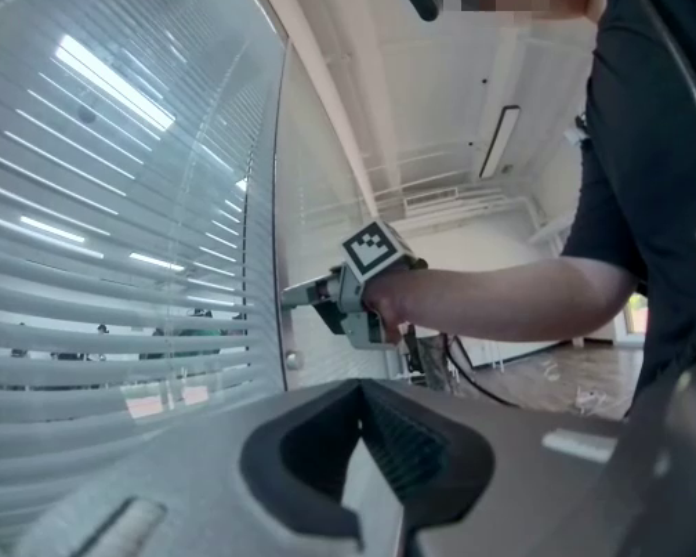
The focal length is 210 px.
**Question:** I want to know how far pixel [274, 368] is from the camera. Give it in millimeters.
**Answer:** 294 mm

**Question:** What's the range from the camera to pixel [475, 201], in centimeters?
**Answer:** 279.0 cm

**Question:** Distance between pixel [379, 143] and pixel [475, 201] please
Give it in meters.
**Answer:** 1.705 m

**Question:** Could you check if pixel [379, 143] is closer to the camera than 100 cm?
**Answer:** no

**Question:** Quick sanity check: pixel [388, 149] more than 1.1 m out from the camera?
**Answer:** yes

